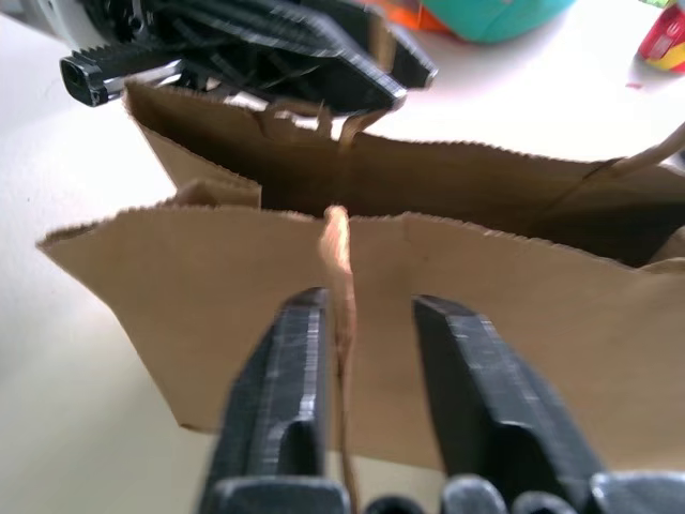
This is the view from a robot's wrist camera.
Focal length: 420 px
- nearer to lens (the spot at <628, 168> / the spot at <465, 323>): the spot at <465, 323>
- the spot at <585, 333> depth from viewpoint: 11 centimeters
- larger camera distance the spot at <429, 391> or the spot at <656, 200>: the spot at <656, 200>
